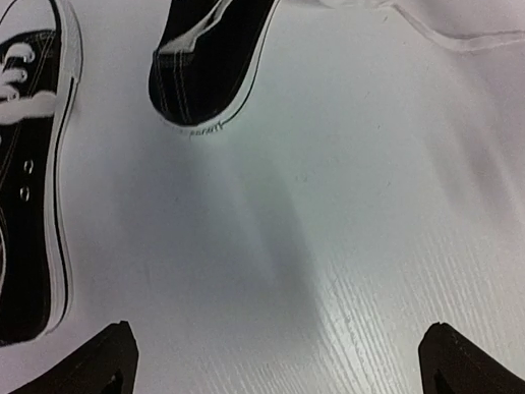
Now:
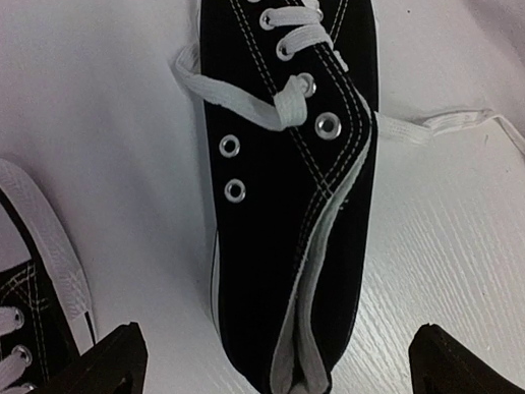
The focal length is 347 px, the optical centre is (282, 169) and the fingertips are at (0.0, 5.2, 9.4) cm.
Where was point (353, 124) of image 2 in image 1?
out of view
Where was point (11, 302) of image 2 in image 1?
[31, 46]
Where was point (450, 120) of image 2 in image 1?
[353, 1]
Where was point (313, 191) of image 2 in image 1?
out of view
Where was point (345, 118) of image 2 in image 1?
out of view
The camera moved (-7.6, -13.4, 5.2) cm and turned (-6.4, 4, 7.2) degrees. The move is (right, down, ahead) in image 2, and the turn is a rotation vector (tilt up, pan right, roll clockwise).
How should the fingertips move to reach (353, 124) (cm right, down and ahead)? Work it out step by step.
Match in image 1: out of view, so can't triangulate
Depth ≈ 11.5 cm
Right of the camera = (x - centre x) · depth / focal length = (353 - 282) · 11.5 / 347 = 2.4 cm
Down from the camera = (y - centre y) · depth / focal length = (124 - 169) · 11.5 / 347 = -1.5 cm
Offset = (right, down, depth) - fingertips = (2.4, -1.5, 11.5) - (0.0, 5.2, 9.4) = (2.4, -6.7, 2.1) cm
Between the fingers? no
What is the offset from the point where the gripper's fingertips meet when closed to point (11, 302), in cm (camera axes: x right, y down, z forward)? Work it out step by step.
Match in image 1: (31, 46)
Lens distortion: too large to triangulate
Depth ≈ 10.7 cm
Right of the camera ≈ -11.3 cm
Down from the camera ≈ 5.6 cm
Offset = (right, down, depth) - fingertips = (-11.3, 5.6, 10.7) - (0.0, 5.2, 9.4) = (-11.3, 0.4, 1.3) cm
Between the fingers? no
